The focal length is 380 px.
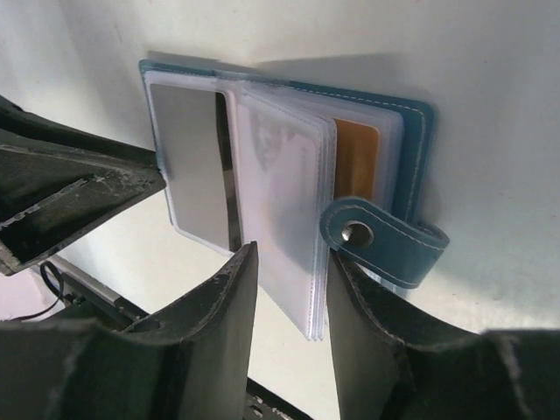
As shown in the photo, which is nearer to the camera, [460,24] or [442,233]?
[460,24]

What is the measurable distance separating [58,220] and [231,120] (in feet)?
0.352

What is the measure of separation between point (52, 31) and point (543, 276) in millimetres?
320

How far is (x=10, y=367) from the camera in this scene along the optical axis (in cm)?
3.1

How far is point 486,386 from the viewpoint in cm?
3.3

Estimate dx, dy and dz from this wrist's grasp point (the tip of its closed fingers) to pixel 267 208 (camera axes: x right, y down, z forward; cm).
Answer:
(-0.9, -1.8, 1.1)

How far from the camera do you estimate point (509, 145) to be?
105 millimetres

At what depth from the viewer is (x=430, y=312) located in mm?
146

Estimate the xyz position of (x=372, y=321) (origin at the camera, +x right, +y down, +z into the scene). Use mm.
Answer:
(19, 23, 75)

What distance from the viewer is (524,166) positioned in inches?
4.13

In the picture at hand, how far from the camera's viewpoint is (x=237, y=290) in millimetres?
97

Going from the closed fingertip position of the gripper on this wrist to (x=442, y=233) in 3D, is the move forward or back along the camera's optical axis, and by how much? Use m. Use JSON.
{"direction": "back", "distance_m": 0.020}

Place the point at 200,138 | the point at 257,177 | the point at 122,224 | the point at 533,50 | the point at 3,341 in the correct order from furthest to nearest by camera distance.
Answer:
the point at 122,224, the point at 200,138, the point at 257,177, the point at 533,50, the point at 3,341

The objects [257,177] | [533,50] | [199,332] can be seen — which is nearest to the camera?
[199,332]

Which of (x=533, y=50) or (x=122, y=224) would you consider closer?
(x=533, y=50)

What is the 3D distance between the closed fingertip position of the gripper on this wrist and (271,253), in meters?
0.020

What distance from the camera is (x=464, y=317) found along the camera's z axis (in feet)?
0.449

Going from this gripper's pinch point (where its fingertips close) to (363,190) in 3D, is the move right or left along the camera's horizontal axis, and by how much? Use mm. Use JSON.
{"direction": "right", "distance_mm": 25}

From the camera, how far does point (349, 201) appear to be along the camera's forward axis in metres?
0.125

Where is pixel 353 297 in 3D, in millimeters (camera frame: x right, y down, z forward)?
(18, 21, 91)

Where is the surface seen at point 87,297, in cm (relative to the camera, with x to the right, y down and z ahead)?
(-22.5, 10.3, 44.9)

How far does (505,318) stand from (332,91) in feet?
0.330

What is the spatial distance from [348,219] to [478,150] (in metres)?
0.045

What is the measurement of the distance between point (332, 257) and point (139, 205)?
20.0 cm

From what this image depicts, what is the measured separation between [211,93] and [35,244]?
118mm

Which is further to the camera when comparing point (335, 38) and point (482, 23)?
point (335, 38)

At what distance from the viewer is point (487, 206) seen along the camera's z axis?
0.380 ft
